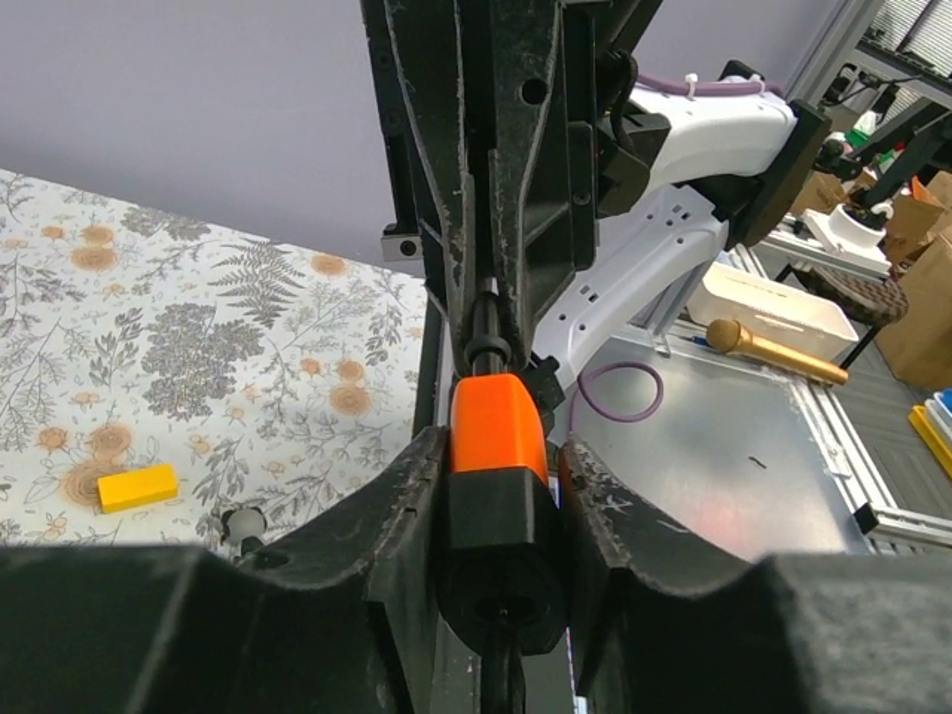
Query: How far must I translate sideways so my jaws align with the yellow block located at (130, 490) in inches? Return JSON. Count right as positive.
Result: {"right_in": -11.1}
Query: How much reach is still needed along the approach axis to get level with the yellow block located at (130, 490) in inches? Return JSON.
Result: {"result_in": 5.9}
